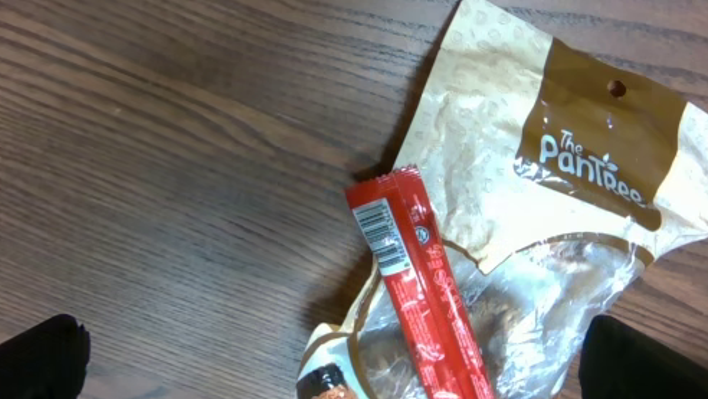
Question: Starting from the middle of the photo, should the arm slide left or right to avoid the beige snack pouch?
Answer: left

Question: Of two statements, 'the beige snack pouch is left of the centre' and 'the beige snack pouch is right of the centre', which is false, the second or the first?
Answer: the first

